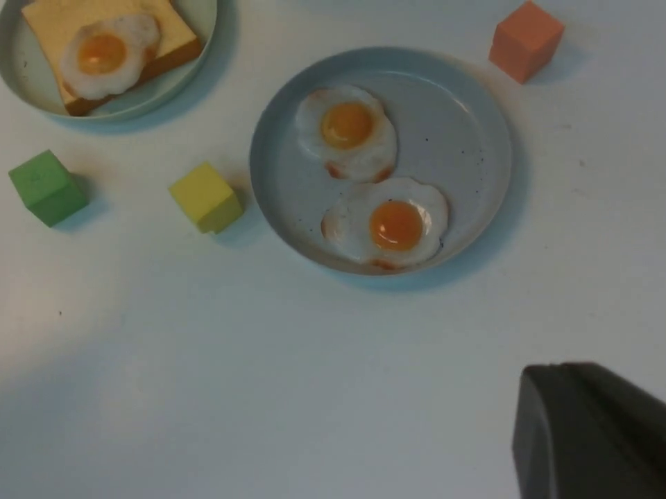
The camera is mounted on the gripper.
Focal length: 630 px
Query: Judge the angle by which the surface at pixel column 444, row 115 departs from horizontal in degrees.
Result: 2
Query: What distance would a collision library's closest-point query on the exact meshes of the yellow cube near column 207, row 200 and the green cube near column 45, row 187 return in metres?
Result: 0.071
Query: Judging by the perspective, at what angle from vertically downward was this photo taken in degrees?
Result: 22
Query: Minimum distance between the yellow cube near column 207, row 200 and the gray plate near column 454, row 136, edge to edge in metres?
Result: 0.014
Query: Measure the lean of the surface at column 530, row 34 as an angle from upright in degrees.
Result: 89
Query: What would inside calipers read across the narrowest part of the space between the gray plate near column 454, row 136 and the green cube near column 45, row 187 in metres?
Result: 0.123
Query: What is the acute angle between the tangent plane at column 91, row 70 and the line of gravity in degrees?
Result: 81
